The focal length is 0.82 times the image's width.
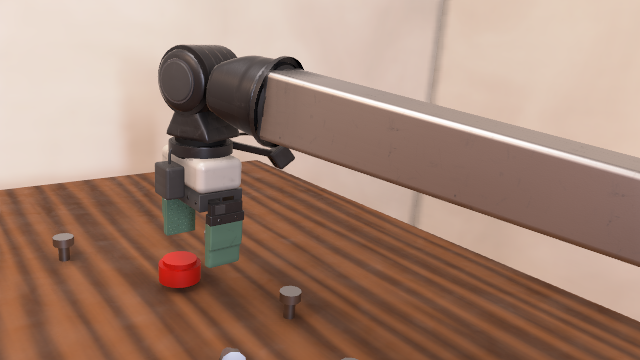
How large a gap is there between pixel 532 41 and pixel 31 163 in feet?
4.64

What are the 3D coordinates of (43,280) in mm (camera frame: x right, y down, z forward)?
(-343, 125, 653)

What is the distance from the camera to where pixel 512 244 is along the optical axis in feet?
5.75

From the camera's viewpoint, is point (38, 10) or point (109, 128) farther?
point (109, 128)

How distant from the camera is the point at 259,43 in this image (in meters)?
1.41

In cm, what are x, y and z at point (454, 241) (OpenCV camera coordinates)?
(49.4, 22.6, 193.3)

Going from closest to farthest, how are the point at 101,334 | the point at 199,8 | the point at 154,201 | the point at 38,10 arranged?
the point at 101,334 → the point at 154,201 → the point at 38,10 → the point at 199,8

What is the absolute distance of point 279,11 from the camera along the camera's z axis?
56.05 inches

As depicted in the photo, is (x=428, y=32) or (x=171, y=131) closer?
(x=171, y=131)

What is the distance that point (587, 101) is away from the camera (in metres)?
1.51

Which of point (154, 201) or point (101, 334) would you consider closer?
point (101, 334)

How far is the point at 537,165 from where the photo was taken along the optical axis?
0.39m

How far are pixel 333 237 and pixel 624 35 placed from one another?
3.570 feet

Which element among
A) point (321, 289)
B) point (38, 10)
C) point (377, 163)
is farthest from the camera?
point (38, 10)

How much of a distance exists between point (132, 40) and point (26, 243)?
602 mm

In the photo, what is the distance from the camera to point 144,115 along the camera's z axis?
1258 millimetres

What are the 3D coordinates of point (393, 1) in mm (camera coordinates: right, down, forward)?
(236, -572, 1688)

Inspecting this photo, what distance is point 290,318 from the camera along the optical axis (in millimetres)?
611

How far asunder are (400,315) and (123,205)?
0.54 meters

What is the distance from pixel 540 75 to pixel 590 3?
0.24 meters

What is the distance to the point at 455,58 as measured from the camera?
6.016ft

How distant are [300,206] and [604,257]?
1031 mm

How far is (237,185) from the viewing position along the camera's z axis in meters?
0.57
